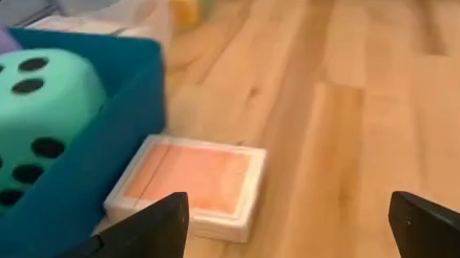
How close are the fingertips to the orange-backed card pack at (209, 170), distance-wise? Tell me briefly.
=> About 13 centimetres from the orange-backed card pack.
How close are the fingertips to the cyan die at (13, 107), distance-wise? Tell me briefly.
=> About 16 centimetres from the cyan die at (13, 107).
